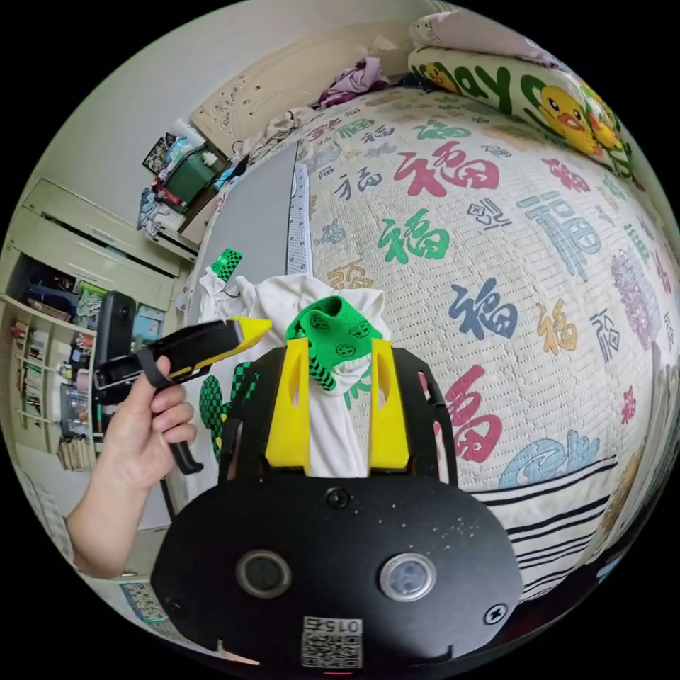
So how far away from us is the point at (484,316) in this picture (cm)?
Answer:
About 20.2 centimeters from the camera.
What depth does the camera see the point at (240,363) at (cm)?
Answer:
Around 33.1 centimeters.
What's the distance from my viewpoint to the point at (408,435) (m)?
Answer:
It's roughly 0.066 meters from the lens.
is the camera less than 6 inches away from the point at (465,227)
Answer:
No.
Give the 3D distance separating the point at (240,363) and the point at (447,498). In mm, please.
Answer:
About 358 millimeters apart.
